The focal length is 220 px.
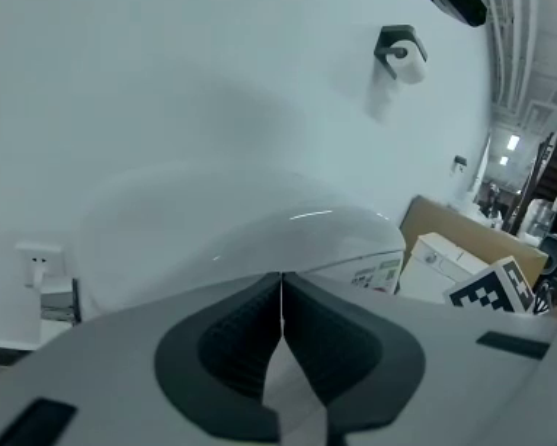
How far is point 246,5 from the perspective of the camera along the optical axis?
25.2 cm

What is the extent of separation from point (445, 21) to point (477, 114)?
184.6 cm

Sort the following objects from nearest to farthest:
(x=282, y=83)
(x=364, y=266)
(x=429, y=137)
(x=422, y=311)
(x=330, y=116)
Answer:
(x=422, y=311) → (x=364, y=266) → (x=282, y=83) → (x=330, y=116) → (x=429, y=137)

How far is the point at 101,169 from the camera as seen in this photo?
0.920ft

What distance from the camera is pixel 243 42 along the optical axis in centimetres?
29.0

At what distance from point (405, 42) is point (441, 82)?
0.69 metres

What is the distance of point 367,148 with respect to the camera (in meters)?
0.66

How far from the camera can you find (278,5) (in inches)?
10.88

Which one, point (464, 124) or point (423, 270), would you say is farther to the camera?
point (464, 124)

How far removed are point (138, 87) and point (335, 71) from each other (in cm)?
42.7

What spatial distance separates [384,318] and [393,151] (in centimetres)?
88.0

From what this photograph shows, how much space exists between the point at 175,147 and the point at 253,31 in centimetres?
25.1

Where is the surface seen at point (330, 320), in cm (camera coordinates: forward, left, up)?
(8.3, -1.9, -3.7)

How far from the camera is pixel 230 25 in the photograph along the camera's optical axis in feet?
0.86

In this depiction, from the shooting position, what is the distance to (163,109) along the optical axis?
288mm

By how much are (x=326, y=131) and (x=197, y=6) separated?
40.0cm

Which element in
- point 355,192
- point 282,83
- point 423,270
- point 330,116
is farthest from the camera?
point 423,270

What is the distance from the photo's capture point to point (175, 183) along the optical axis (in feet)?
1.19

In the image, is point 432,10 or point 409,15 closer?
point 409,15

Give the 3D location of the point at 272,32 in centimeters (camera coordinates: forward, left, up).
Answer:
(30.5, 1.1, 34.5)

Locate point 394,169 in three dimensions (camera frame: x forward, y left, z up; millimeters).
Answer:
(860, -502, 212)

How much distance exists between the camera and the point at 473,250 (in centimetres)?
95.4

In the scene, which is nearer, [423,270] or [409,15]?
[409,15]
